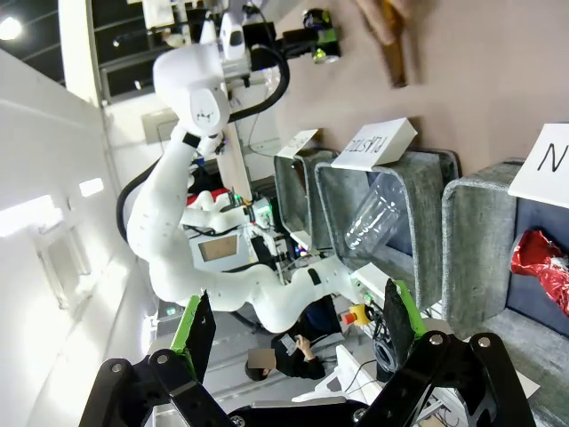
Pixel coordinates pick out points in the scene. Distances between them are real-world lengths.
Pixel [121, 251] lies at a distance from pixel [50, 408] of about 3072 millimeters.
The z-distance from the camera to pixel [69, 202] is 2907 millimeters.
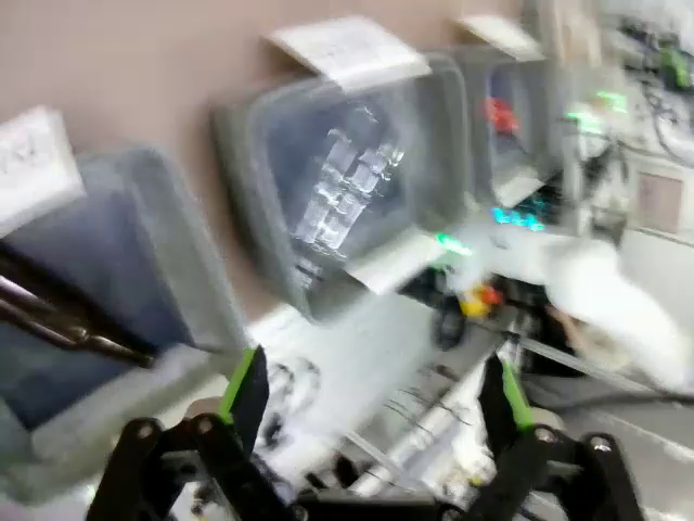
Pixel [180, 116] lies at a distance from pixel [153, 432] of about 323 millimeters.
The z-distance from the camera to pixel [307, 350] is 713 millimeters.
